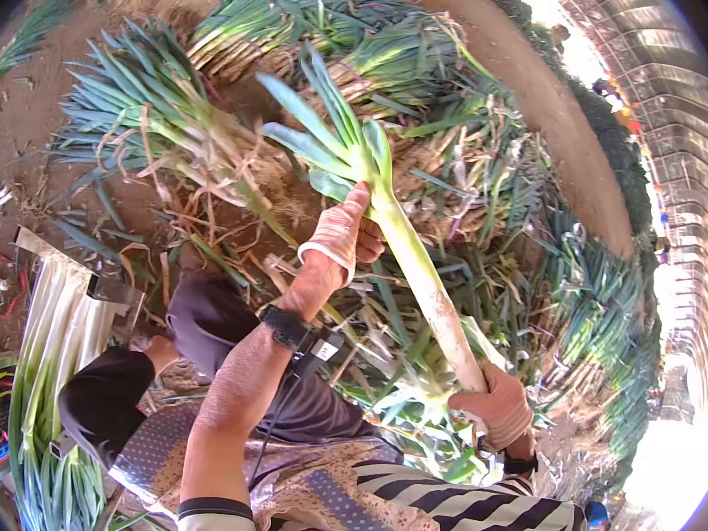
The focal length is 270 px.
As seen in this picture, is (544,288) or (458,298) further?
(544,288)

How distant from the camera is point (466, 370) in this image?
10.83 inches

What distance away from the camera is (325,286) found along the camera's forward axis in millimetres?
297

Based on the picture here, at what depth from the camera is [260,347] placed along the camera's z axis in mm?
260

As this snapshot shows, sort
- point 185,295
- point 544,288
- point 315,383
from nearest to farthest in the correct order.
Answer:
point 185,295, point 315,383, point 544,288

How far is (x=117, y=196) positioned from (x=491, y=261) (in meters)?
1.379

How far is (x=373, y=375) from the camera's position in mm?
741

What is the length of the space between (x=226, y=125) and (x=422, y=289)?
704 mm

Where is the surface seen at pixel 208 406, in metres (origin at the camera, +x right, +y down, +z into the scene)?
(-0.148, 0.145, 0.225)

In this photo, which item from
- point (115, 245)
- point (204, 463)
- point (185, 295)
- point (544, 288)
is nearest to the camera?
point (204, 463)

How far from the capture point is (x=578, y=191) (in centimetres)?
188.6

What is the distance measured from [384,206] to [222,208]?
567 mm

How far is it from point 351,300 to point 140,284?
61.3 cm

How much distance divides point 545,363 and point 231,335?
1567 millimetres

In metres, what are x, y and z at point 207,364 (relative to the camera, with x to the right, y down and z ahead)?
(-0.171, 0.116, 0.274)

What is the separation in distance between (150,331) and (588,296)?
194.2 cm

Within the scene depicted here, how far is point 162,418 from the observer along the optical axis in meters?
0.306

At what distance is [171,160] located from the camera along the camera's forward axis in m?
0.597

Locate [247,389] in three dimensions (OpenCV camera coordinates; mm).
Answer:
(-108, 127, 242)

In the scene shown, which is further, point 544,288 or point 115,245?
point 544,288

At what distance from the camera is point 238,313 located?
0.299 metres

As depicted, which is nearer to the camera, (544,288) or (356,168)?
(356,168)

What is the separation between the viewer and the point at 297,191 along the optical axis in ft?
2.528
